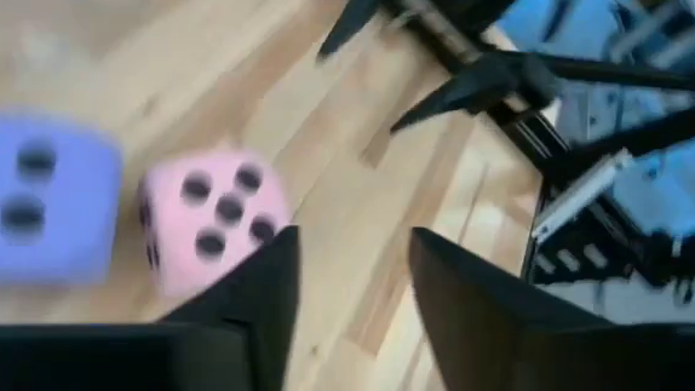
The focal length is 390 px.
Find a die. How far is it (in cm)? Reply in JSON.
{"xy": [27, 173], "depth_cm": 18.9}
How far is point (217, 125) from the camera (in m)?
0.336
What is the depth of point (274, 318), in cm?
7.1
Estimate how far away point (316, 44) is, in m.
0.427
